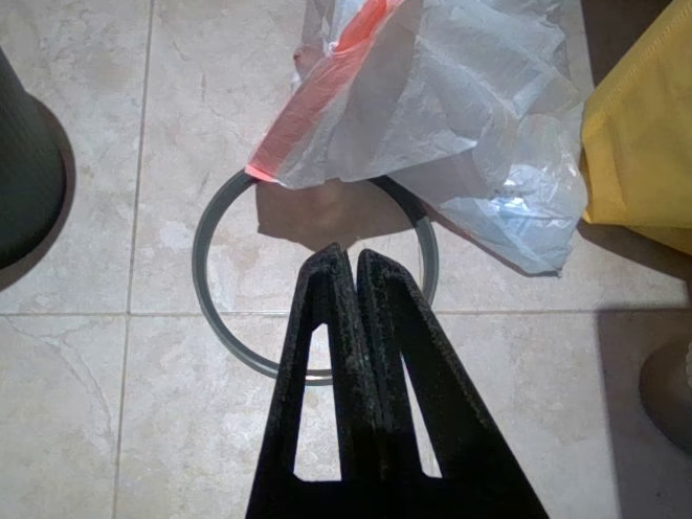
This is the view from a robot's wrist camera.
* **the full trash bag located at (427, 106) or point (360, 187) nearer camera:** full trash bag located at (427, 106)
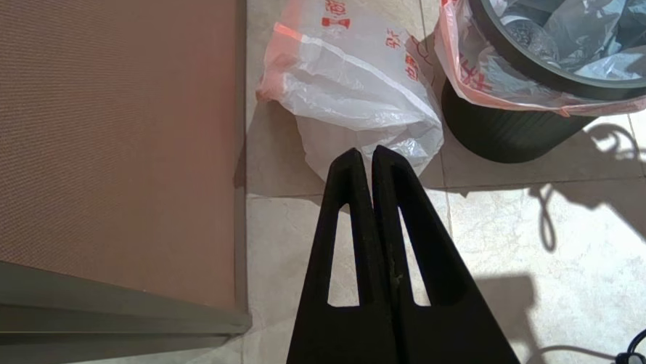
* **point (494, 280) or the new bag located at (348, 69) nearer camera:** new bag located at (348, 69)
